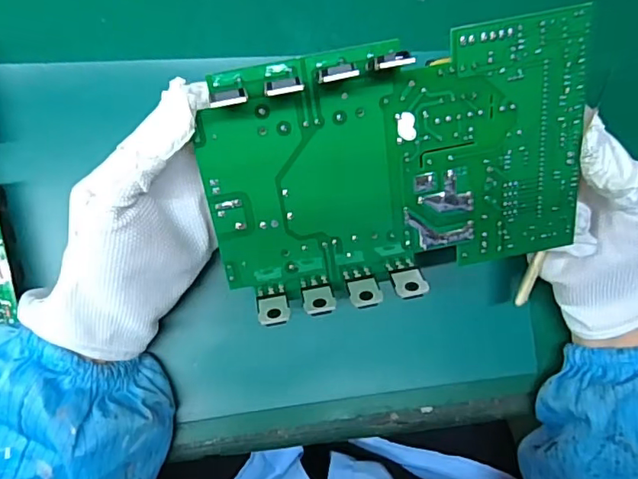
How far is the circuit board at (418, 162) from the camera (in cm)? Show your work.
Opposite edges: (206, 202), (582, 129)
Physical size ≈ 17.4 cm
Size in the image = sqrt((582 - 206)^2 + (202 - 129)^2) = 383 px
Focal length ≈ 550 px
Depth = focal length * physical size / size in the image = 550 * 17.4 / 383 = 25.0 cm
